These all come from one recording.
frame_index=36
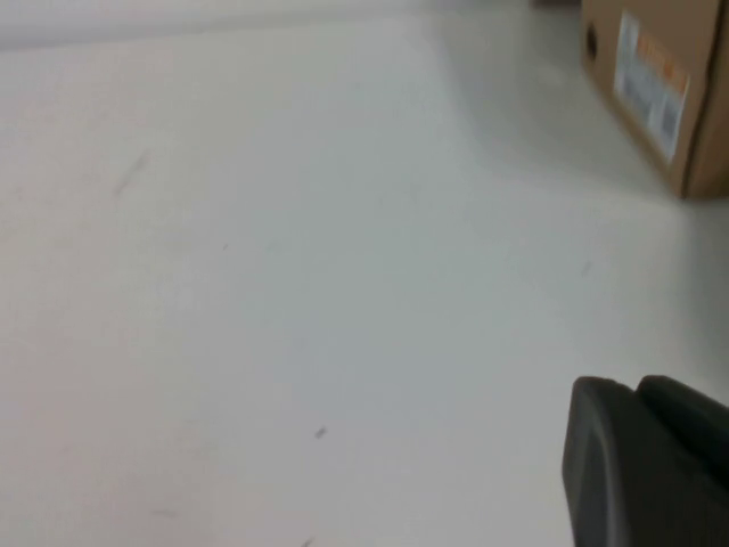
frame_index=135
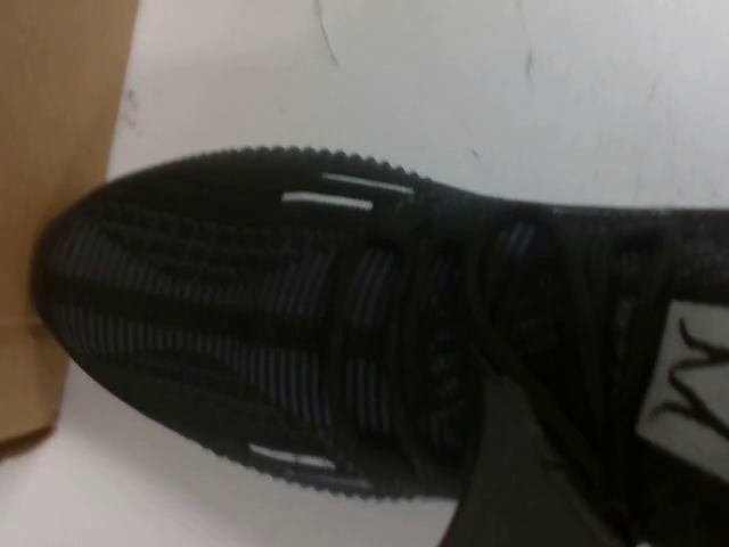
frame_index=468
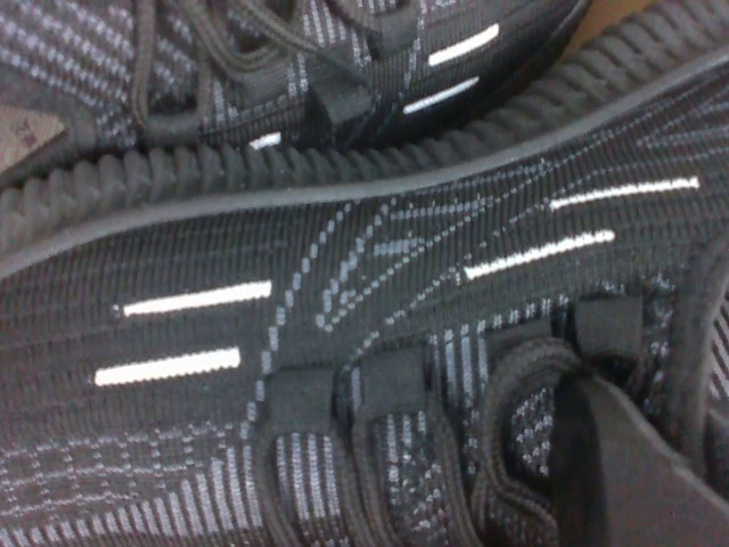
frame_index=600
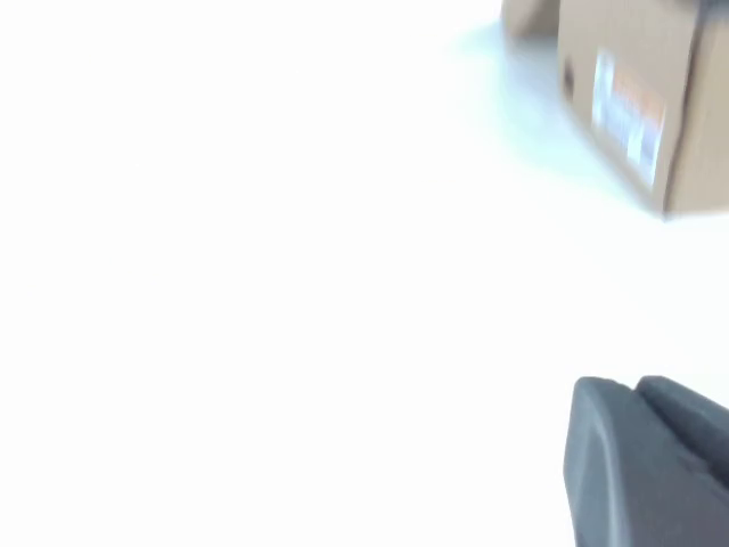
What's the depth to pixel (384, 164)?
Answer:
47.7 cm
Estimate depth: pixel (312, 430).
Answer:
29.4 cm
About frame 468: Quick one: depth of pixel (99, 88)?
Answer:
12.6 cm
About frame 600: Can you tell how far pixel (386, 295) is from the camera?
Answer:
36.2 cm
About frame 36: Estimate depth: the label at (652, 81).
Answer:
42.0 cm
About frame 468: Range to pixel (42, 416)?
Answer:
12.1 cm
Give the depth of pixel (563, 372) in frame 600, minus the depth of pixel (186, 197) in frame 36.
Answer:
-16.2 cm
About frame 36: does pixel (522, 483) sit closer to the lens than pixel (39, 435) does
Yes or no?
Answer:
yes
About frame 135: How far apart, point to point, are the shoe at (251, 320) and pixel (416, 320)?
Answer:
4.3 cm
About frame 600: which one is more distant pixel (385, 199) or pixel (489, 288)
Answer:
pixel (385, 199)
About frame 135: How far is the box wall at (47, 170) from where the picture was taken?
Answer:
20.3 cm
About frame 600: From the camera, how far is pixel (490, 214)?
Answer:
41.4 cm
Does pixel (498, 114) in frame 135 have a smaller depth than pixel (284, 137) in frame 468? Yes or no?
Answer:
no
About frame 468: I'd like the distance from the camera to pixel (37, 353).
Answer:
12.2 cm
